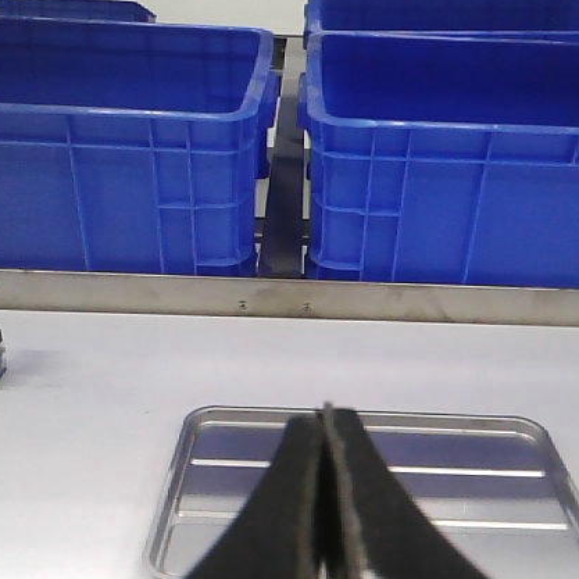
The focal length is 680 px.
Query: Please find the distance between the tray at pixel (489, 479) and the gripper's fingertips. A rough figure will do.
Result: I'd put it at 0.33 m.
